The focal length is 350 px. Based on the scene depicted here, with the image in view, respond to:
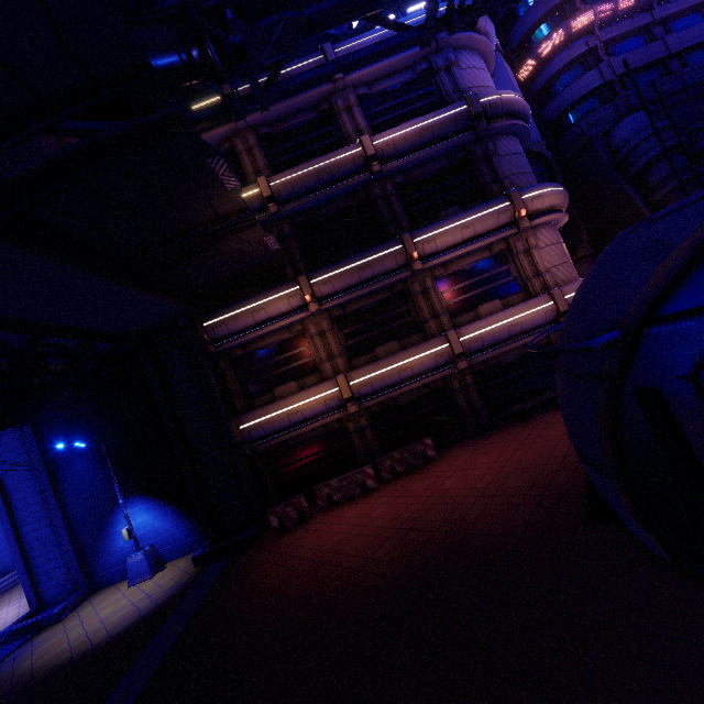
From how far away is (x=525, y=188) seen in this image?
15438mm

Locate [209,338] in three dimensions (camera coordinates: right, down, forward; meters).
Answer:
(-6.20, -0.60, 15.32)

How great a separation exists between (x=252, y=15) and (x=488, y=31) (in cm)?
1662

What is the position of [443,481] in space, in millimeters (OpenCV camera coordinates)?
(3127, 4401, 11984)

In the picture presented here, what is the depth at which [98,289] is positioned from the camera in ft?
32.6

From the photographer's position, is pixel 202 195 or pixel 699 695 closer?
pixel 699 695

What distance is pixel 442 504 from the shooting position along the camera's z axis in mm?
10383

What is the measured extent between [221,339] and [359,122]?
11839mm

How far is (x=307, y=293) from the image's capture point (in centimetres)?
1509

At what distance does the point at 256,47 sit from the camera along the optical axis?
21.2 feet

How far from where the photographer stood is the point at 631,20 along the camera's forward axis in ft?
90.9

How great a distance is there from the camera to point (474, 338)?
14953 millimetres

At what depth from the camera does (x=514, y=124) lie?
53.2 feet

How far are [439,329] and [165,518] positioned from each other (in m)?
14.4

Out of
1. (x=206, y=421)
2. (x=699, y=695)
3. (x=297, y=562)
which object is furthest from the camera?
(x=206, y=421)

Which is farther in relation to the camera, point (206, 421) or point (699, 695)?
point (206, 421)

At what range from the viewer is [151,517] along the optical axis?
1502cm

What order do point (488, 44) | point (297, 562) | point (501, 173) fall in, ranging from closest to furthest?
point (297, 562) → point (501, 173) → point (488, 44)

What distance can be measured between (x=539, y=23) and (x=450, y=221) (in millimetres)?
28723

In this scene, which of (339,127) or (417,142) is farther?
(339,127)

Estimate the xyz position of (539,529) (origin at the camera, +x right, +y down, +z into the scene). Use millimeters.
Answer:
(4011, 3799, 7527)

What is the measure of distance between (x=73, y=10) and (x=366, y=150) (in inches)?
495

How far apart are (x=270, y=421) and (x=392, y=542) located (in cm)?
749
